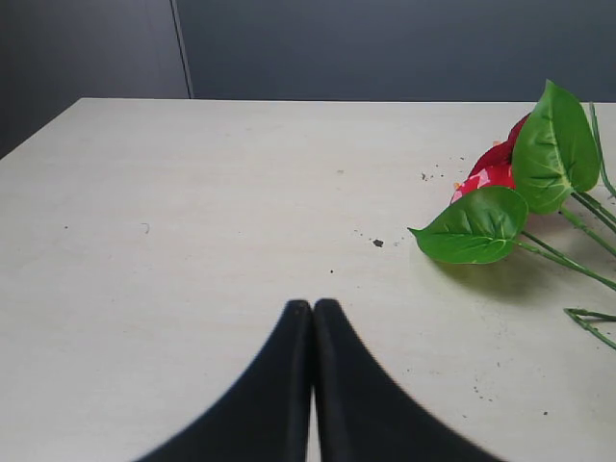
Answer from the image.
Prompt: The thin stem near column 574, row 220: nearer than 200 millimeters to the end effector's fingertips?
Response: no

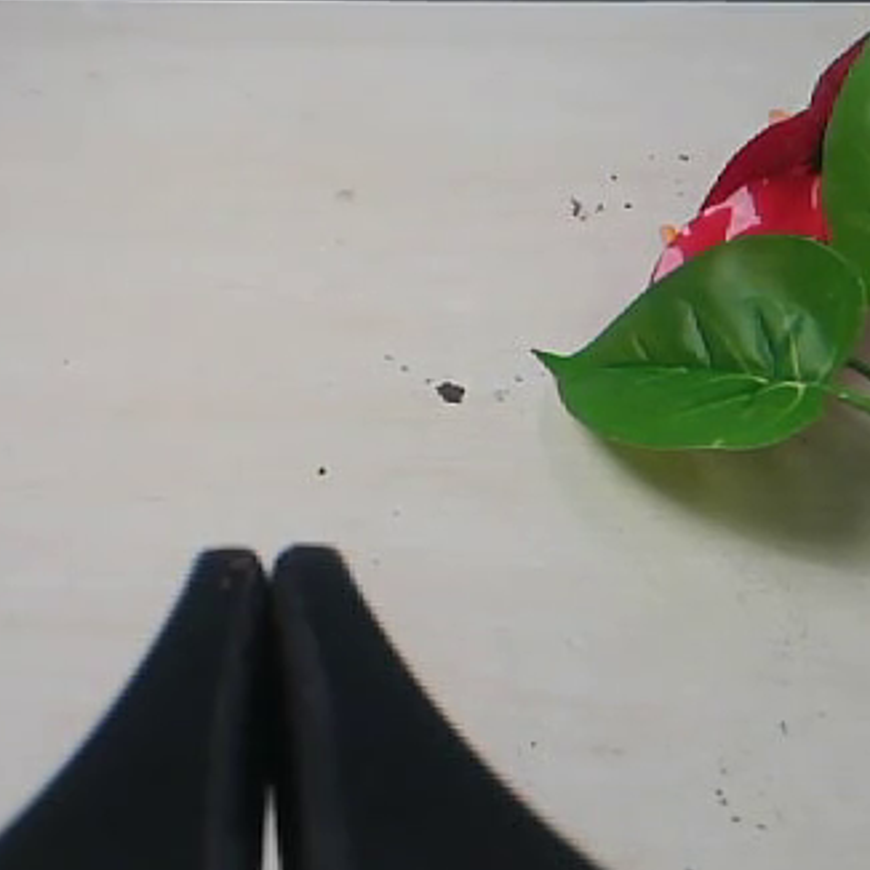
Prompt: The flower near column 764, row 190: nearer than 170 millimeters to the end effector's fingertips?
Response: no

